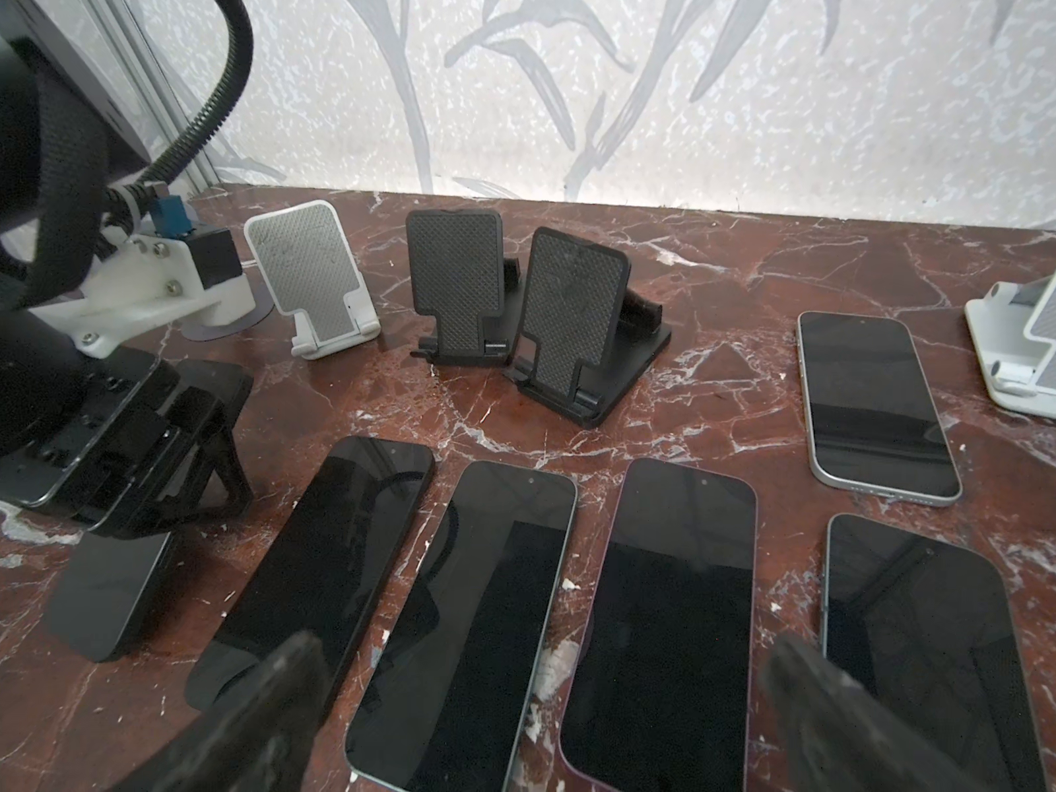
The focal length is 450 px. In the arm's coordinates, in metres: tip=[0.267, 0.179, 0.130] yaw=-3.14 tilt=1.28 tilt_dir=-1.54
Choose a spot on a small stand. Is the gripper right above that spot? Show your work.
Small stand: pixel (319, 274)
Where the gripper would land: (568, 768)
Error right in the image ≈ -0.173 m
Error up in the image ≈ 0.281 m
Image right, in the arm's axes = (cos(yaw), sin(yaw)) = (cos(-3.14), sin(-3.14)) = (-1.000, -0.002)
Image up, in the arm's axes = (-sin(yaw), cos(yaw)) = (0.002, -1.000)
Move = error right × image right + error up × image up = -0.173 × (-1.000, -0.002) + 0.281 × (0.002, -1.000) = (0.174, -0.281) m
Target = tip + move = (0.267, 0.179) + (0.174, -0.281) = (0.441, -0.102) m
Length of the move = √(0.174² + (-0.281)²) = 0.331 m
Lined up (within 0.02 m)? 0.331 ≥ 0.02, so no
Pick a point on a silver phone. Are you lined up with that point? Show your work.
Silver phone: pixel (878, 404)
Where the gripper would land: (568, 768)
Error right in the image ≈ 0.204 m
Error up in the image ≈ 0.166 m
Image right, in the arm's axes = (cos(yaw), sin(yaw)) = (cos(-3.14), sin(-3.14)) = (-1.000, -0.002)
Image up, in the arm's axes = (-sin(yaw), cos(yaw)) = (0.002, -1.000)
Move = error right × image right + error up × image up = 0.204 × (-1.000, -0.002) + 0.166 × (0.002, -1.000) = (-0.204, -0.166) m
Target = tip + move = (0.267, 0.179) + (-0.204, -0.166) = (0.063, 0.013) m
Length of the move = √((-0.204)² + (-0.166)²) = 0.263 m
Lined up (within 0.02 m)? 0.263 ≥ 0.02, so no
